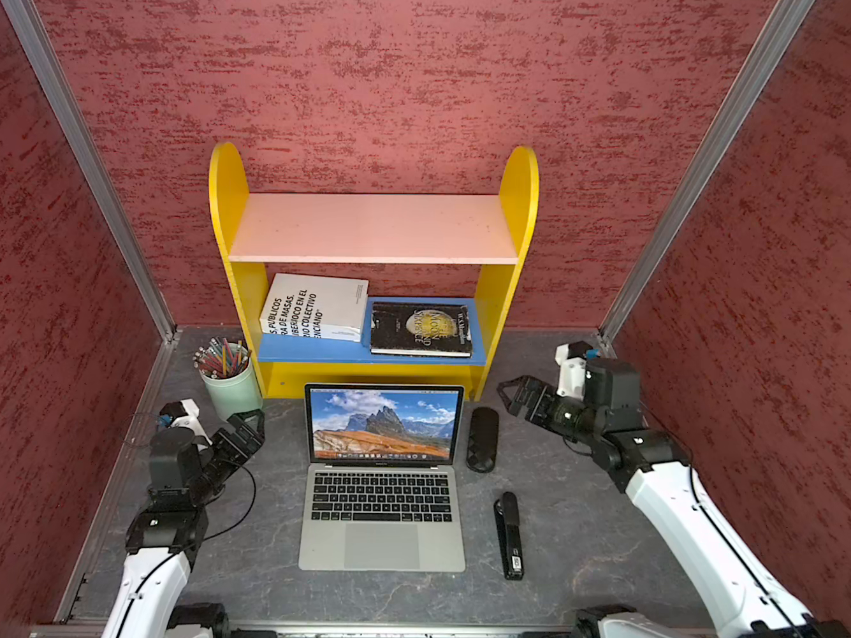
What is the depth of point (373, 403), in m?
0.88
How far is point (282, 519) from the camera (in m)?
0.91
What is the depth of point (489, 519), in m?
0.91
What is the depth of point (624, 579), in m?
0.84
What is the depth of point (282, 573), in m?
0.84
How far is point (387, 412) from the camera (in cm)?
89.3
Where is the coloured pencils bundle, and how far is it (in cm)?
(222, 358), 96.8 cm
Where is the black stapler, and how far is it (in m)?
(513, 563), 0.821 m
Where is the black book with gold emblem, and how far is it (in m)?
(421, 330), 1.009 m
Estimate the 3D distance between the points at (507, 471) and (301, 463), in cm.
43.6
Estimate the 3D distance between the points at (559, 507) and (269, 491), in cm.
58.4
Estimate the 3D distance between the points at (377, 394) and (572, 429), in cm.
34.8
